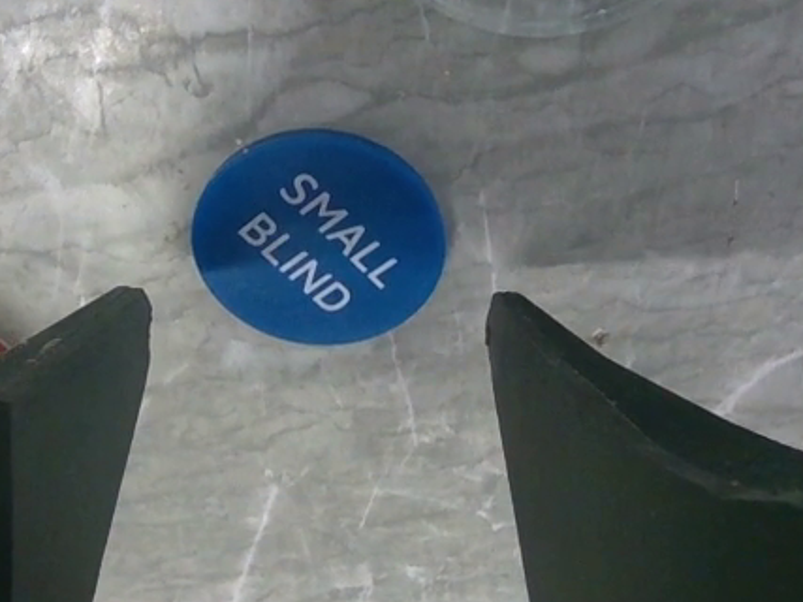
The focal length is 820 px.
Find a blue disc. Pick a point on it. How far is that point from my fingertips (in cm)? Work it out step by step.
Where the fingertips would meet: pixel (314, 304), depth: about 14.9 cm
Blue disc: pixel (316, 222), depth: about 15.5 cm
Ahead = object depth - fingertip depth = 15.5 - 14.9 = 0.6 cm
Right of the fingertips: about 0.0 cm
Down from the fingertips: about -1.5 cm
Total distance = sqrt(ahead^2 + right^2 + down^2) = sqrt(0.6^2 + 0.0^2 + (-1.5)^2) = 1.6 cm
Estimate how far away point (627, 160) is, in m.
0.149
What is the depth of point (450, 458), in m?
0.194
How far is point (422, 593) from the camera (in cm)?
22.4
